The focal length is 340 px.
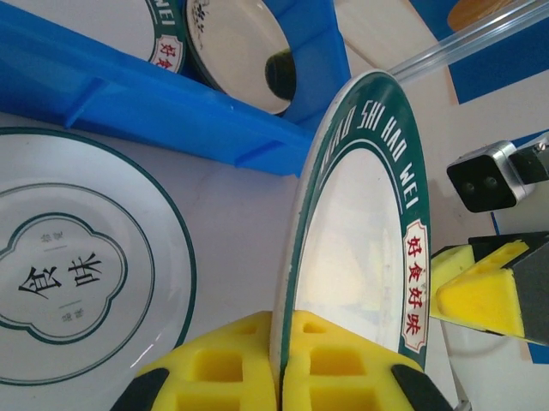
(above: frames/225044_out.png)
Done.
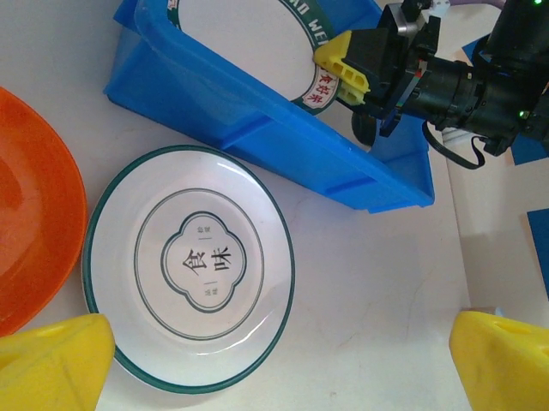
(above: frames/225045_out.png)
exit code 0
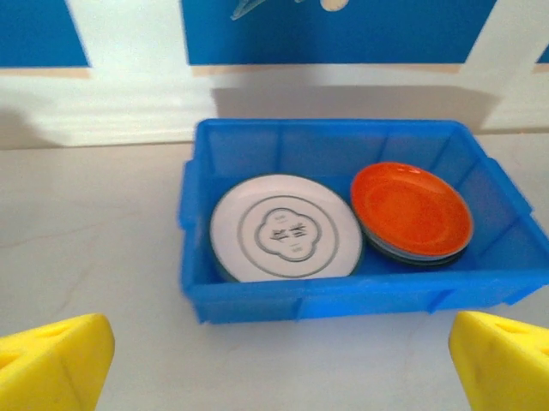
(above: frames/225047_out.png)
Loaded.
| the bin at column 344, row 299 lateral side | Right. |
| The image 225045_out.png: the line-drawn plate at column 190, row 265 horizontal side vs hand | Left. |
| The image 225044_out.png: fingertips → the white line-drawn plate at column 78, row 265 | 171 mm. |
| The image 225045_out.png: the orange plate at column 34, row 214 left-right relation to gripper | Left. |
